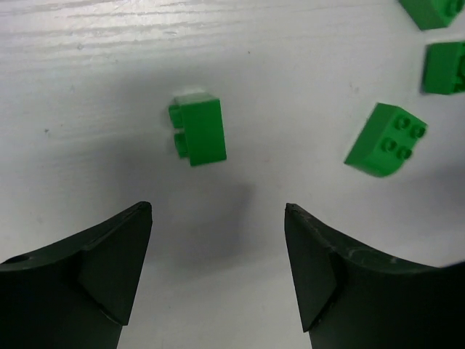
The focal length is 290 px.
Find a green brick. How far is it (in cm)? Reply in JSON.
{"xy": [389, 136], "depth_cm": 18.9}
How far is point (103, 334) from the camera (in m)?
0.09
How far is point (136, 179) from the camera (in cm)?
17.3
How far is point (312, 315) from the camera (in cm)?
10.0
